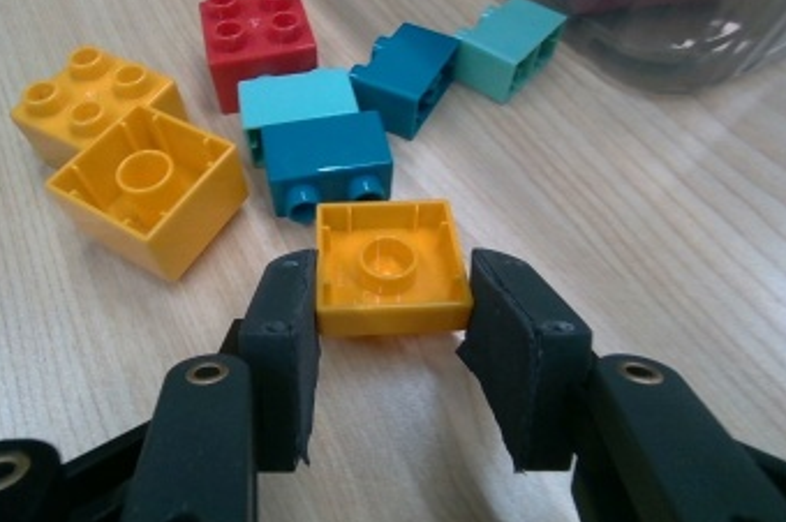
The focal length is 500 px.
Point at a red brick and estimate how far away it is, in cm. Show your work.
Location: (260, 26)
Edge pixels: (207, 56), (310, 29)
Size in the image = √((310 − 207)² + (56 − 29)²) = 106 px
Physical size ≈ 3.1 cm
Distance = focal length × physical size ÷ size in the image = 500 × 3.1 ÷ 106 = 14.6 cm
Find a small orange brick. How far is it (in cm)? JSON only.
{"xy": [389, 266], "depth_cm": 9.9}
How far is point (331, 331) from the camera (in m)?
0.09
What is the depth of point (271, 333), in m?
0.07
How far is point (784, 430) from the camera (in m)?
0.10
